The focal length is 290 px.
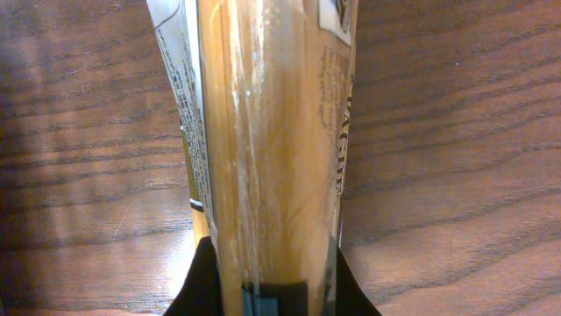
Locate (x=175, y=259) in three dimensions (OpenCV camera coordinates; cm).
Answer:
(-4.4, 4.4, 12.1)

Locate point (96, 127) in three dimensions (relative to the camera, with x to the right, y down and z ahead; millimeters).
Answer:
(-74, -12, 115)

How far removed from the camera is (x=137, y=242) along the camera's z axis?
0.12m

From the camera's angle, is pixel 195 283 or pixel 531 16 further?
pixel 531 16

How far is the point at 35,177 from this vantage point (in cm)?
12.0

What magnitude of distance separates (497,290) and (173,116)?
0.486ft

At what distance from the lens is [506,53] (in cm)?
10.1

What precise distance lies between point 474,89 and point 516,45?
2.0 cm

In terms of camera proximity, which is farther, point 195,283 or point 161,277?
point 161,277

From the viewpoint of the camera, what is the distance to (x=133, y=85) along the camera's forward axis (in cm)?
11.1

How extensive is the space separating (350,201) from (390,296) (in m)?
0.04

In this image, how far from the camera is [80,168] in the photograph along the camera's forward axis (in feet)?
0.39

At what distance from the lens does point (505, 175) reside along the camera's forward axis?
0.11m

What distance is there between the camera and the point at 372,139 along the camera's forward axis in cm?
10.8

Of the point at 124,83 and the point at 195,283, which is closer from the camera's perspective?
the point at 195,283

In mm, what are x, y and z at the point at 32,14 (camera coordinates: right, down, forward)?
(-95, -55, 109)

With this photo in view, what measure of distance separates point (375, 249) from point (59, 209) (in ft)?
0.44

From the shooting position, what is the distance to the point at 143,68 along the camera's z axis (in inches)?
4.32

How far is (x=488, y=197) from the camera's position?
109mm

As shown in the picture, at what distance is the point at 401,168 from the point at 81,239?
5.40 inches

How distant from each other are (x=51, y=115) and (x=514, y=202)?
7.38 inches

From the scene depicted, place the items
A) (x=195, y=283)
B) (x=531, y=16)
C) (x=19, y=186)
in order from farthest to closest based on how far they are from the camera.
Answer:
(x=19, y=186)
(x=531, y=16)
(x=195, y=283)

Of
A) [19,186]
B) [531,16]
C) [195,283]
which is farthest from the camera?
[19,186]
